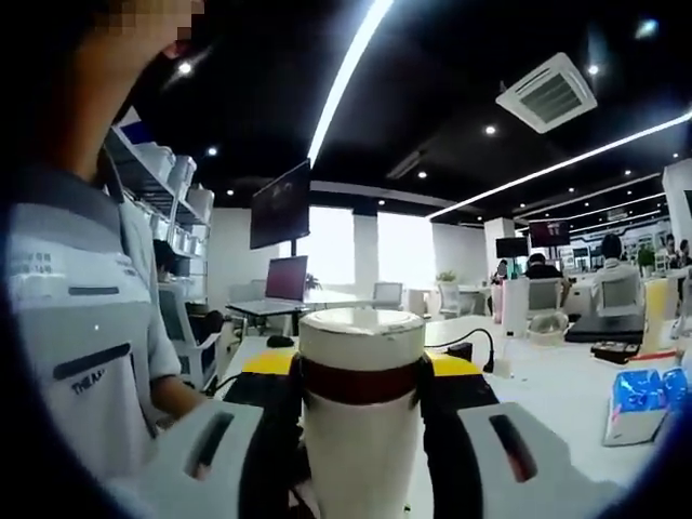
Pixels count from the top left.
* **estimated 3D distance, the spot at (438, 211) to the spot at (327, 85):** 14.6 ft
* **range delta the spot at (328, 243) minus the spot at (327, 85):** 9.4 ft
* **measured depth of the spot at (438, 211):** 18.5 ft
